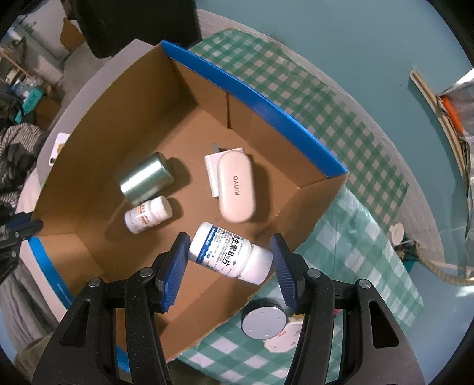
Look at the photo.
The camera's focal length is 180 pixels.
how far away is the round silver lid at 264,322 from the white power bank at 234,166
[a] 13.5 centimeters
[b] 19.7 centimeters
b
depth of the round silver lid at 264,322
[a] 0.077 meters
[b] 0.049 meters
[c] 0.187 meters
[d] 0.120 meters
c
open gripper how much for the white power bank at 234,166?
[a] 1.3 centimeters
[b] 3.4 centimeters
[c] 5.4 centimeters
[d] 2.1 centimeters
b
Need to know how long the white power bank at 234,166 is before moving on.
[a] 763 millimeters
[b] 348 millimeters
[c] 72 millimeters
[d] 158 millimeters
c
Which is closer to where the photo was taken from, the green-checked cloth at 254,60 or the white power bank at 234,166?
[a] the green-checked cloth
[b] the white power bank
b
